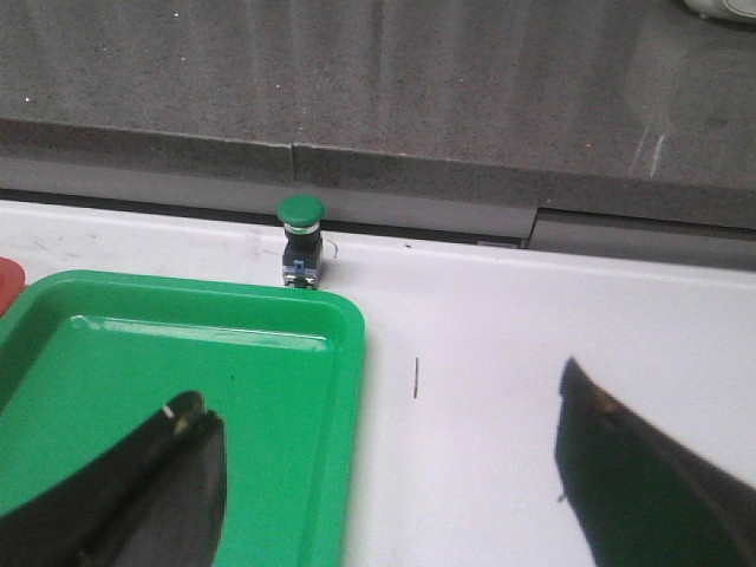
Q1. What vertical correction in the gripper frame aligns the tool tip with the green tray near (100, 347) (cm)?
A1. 14.0 cm down

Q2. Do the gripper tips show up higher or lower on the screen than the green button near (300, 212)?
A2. lower

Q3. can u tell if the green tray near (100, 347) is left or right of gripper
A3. left

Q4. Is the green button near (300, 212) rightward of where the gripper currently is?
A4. no

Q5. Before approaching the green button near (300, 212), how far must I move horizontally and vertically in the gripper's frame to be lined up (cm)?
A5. 6.5 cm to the left and 5.0 cm down

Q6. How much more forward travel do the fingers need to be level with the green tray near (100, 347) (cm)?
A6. 29.6 cm

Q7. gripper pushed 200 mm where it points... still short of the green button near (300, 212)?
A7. yes

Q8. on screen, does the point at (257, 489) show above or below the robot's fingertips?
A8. below

